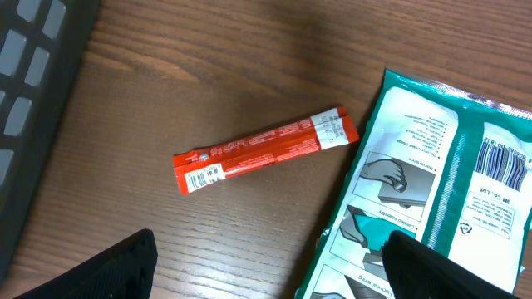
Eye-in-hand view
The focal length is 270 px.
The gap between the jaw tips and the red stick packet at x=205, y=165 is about 141 mm.
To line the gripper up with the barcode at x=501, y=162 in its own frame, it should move 178 mm to the right and 26 mm down.
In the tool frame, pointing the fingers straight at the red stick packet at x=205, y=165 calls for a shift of 51 mm to the left and 39 mm down.
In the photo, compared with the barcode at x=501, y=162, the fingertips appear lower.
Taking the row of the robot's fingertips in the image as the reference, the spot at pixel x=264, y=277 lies below it.
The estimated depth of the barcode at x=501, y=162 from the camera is 203 mm.
